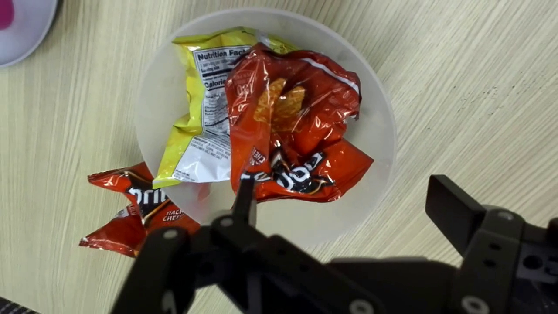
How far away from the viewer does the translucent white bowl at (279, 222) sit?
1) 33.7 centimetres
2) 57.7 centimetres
1)
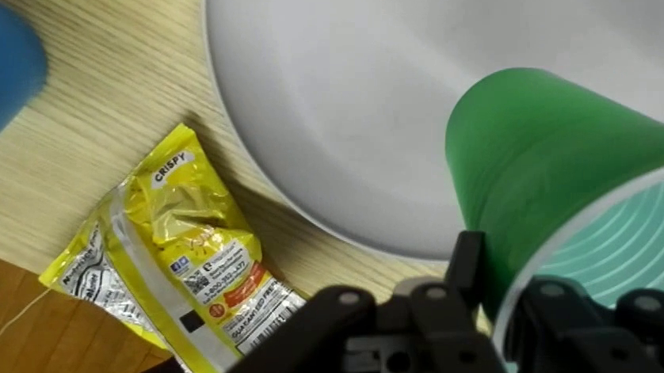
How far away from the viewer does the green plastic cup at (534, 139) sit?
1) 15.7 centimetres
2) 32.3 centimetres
1)
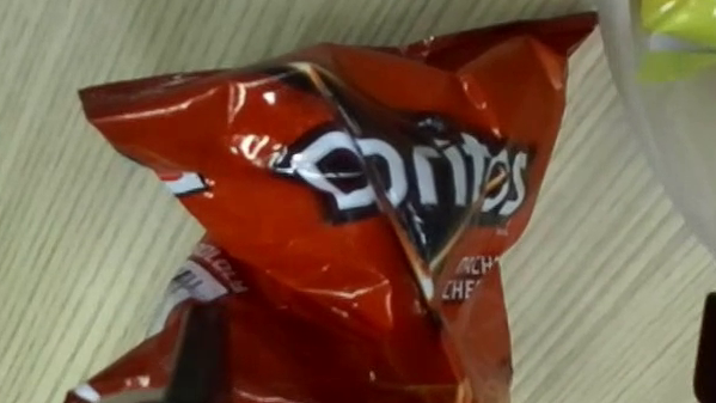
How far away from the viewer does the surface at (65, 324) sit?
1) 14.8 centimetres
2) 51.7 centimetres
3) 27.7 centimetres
3)
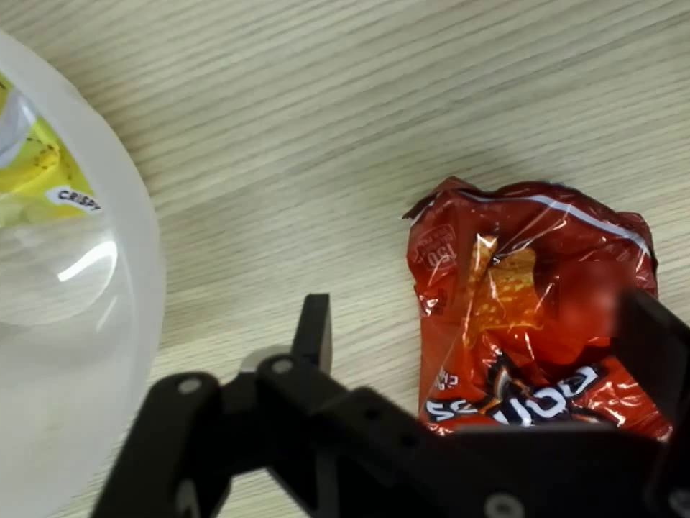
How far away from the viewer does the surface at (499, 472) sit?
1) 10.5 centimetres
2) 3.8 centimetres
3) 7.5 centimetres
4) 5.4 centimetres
3)
